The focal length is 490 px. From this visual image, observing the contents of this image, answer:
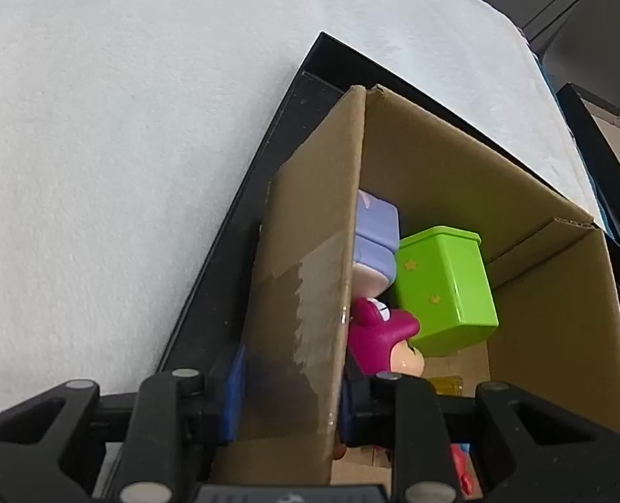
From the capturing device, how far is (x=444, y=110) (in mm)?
324

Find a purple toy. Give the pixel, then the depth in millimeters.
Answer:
(377, 236), 208 millimeters

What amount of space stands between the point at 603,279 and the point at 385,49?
0.260 m

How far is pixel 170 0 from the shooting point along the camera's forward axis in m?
0.284

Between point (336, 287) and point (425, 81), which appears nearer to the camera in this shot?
point (336, 287)

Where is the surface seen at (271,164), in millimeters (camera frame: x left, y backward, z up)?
(21, -261, 47)

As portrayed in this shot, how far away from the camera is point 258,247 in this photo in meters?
0.210

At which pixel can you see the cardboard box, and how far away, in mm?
(549, 259), 249 mm

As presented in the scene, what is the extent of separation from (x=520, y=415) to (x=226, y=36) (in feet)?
0.943

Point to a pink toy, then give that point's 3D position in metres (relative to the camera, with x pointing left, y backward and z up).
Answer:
(376, 331), at (-0.027, -0.192, -0.032)

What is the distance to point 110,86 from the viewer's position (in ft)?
0.772

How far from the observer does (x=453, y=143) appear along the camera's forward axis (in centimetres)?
20.0

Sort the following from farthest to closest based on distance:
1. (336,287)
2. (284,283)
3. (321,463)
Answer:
1. (284,283)
2. (336,287)
3. (321,463)

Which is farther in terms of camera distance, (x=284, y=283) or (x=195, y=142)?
(x=195, y=142)

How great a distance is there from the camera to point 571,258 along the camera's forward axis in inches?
9.27

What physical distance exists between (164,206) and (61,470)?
0.172 m

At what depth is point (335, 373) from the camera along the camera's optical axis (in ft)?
0.366

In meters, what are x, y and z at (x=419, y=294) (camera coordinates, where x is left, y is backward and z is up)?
(-0.051, -0.220, -0.020)

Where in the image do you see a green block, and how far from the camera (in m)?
[448,292], 0.212 m

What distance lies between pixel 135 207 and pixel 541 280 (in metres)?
0.217

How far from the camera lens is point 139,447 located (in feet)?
0.234
